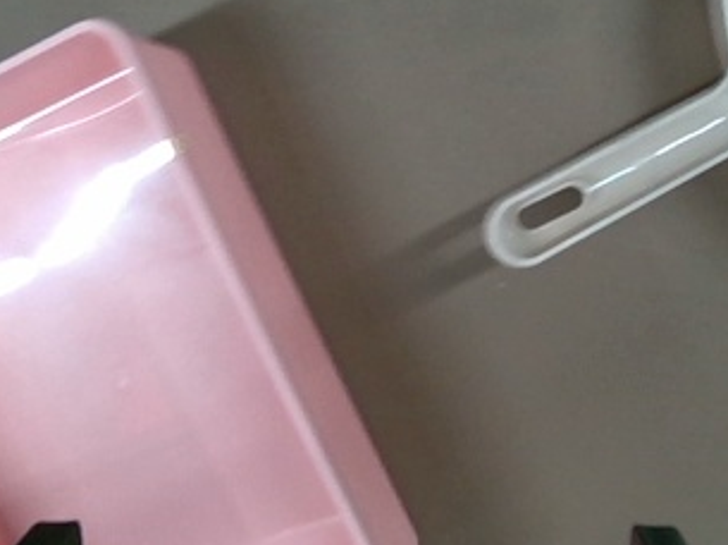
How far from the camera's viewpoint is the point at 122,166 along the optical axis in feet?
1.589

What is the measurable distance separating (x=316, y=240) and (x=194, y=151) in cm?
9.6

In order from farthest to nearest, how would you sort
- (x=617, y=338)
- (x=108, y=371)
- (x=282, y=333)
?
(x=108, y=371) > (x=617, y=338) > (x=282, y=333)

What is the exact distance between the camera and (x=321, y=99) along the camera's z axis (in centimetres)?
46.5

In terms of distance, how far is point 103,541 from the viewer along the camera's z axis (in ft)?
1.761

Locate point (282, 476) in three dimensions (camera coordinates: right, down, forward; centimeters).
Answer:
(-4.4, 11.1, 51.4)

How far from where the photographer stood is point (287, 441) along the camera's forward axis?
0.509 metres

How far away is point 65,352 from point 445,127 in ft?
0.782

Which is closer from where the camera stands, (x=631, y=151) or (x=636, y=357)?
(x=631, y=151)

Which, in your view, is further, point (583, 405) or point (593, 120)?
point (583, 405)

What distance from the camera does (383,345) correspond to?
490mm

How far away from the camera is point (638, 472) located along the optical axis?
490mm

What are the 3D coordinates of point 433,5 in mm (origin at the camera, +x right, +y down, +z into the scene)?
(34, -131, 448)

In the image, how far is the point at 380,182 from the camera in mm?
471

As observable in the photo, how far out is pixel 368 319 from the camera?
488 mm

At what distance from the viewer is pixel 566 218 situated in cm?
46.0

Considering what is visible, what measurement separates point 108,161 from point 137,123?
0.026 meters

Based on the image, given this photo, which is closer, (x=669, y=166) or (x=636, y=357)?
(x=669, y=166)

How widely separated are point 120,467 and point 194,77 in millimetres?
219

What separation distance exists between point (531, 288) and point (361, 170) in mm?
106

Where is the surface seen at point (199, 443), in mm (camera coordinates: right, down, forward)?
(-89, 93, 516)

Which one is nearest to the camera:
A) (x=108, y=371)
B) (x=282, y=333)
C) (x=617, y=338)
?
(x=282, y=333)

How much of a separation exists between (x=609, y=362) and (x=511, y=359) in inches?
2.00
